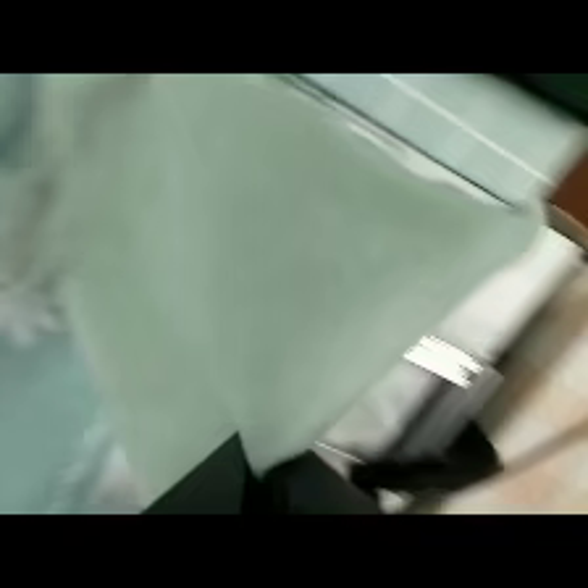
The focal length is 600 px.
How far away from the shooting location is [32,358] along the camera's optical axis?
433mm

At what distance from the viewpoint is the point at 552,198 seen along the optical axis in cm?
42.5

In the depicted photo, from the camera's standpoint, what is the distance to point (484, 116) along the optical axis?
1.337ft

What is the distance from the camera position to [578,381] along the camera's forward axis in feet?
1.53

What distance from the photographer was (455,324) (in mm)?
447

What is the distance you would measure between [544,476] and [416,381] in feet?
0.46

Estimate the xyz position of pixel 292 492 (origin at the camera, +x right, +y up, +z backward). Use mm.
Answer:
(9, -40, -146)

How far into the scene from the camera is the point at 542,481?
492 mm

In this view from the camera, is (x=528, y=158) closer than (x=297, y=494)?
No

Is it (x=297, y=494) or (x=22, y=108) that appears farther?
(x=22, y=108)

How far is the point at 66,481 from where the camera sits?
46.6 cm

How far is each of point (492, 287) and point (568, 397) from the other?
114mm

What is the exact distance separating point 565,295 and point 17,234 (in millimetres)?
392

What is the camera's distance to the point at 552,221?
1.411 ft

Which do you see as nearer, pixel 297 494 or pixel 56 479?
pixel 297 494

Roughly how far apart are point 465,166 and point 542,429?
0.712ft

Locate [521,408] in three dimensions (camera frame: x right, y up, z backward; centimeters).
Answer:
(20.7, -6.4, -47.1)

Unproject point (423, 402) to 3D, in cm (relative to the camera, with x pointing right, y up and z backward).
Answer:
(13.0, -5.9, -46.5)

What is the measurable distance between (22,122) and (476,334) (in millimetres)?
349

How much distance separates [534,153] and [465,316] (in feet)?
0.40

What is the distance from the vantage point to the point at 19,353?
0.43 m
